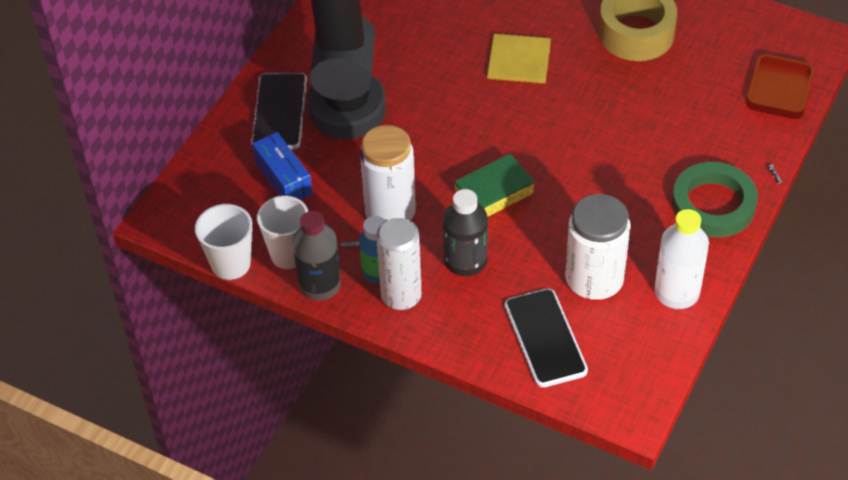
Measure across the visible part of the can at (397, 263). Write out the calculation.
True span ≈ 5.1 cm
Edges: (379, 265), (419, 262)
Apparent span = √((419 − 379)² + (265 − 262)²) = 40 px
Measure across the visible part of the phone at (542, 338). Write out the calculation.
True span ≈ 6.7 cm
Edges: (522, 347), (569, 327)
Apparent span = √((569 − 522)² + (347 − 327)²) = 51 px
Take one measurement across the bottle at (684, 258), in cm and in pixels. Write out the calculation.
True span ≈ 5.7 cm
Edges: (659, 255), (704, 262)
Apparent span = √((704 − 659)² + (262 − 255)²) = 46 px
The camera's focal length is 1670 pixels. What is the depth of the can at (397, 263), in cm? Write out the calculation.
Depth = focal length × true span ÷ apparent span = 1670 × 5.1 ÷ 40 = 212.9 cm
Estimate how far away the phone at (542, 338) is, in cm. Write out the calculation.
Depth = focal length × true span ÷ apparent span = 1670 × 6.7 ÷ 51 = 219.4 cm
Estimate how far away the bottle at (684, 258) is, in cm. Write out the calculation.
Depth = focal length × true span ÷ apparent span = 1670 × 5.7 ÷ 46 = 206.9 cm
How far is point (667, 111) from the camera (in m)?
2.384
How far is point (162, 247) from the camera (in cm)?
225.5
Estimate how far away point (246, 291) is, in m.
2.214
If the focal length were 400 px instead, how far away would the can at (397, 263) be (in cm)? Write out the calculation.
Depth = focal length × true span ÷ apparent span = 400 × 5.1 ÷ 40 = 51.0 cm
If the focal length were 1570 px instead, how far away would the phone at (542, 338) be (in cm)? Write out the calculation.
Depth = focal length × true span ÷ apparent span = 1570 × 6.7 ÷ 51 = 206.3 cm
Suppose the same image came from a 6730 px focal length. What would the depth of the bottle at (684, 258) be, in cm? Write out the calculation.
Depth = focal length × true span ÷ apparent span = 6730 × 5.7 ÷ 46 = 833.9 cm
